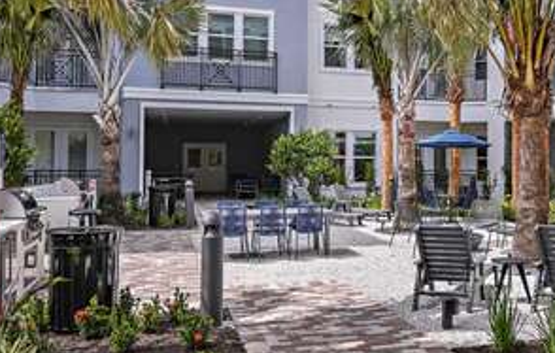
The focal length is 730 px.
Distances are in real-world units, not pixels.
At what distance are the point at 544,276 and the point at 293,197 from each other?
45.9 ft

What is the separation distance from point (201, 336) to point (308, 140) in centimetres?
1649

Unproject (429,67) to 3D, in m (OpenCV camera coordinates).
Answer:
(3.97, -2.86, 18.62)

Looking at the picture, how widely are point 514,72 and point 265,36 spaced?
1715cm

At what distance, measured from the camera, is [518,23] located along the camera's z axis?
9665 millimetres

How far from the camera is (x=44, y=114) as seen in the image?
2801 cm

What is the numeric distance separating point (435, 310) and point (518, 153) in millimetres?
3000

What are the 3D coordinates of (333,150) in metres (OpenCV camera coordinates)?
(1.82, -0.85, 23.34)

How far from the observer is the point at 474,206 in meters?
17.5

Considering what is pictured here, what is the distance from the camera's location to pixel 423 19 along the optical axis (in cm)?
1577

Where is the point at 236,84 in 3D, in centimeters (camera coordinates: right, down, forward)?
(-132, -322, 2585)

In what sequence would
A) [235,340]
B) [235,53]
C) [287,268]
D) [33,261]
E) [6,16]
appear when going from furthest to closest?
[235,53] → [6,16] → [287,268] → [33,261] → [235,340]

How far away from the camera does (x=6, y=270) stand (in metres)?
8.30

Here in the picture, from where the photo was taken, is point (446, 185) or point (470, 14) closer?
point (470, 14)

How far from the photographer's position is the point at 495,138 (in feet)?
93.4

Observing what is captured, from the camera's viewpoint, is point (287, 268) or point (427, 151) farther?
point (427, 151)

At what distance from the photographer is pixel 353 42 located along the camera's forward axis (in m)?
19.3

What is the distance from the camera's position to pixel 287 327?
789cm

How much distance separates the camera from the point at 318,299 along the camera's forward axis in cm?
944

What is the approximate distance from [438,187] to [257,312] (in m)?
20.4

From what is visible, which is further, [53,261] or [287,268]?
[287,268]

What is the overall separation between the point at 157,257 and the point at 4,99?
42.1 ft

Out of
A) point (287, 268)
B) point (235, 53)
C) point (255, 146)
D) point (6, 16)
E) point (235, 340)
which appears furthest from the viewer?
point (255, 146)
